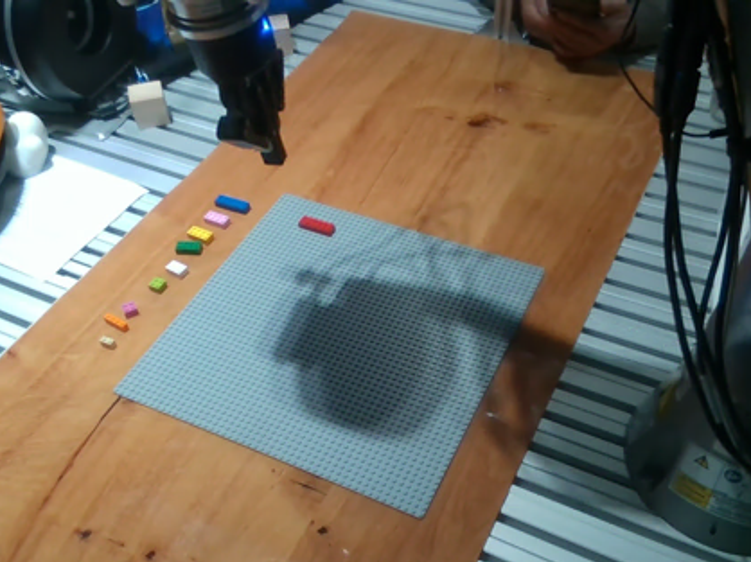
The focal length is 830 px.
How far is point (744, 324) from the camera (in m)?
0.68
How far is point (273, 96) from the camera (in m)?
0.79
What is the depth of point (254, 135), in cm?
77.2
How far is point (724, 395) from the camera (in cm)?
68.5
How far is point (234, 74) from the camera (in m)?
0.72
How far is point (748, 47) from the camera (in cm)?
48.9
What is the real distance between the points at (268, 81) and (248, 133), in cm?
5.7
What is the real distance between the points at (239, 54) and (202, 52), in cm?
3.3
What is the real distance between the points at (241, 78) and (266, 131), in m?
0.08
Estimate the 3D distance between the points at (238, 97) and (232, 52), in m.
0.04
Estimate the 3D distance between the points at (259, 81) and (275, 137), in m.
0.07
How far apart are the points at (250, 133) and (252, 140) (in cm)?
0.8
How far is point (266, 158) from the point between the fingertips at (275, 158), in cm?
2.5
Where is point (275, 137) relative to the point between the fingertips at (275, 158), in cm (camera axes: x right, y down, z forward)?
0.2, -1.8, -2.0
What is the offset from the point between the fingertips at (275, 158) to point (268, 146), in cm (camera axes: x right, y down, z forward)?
-0.3, -0.5, -3.5
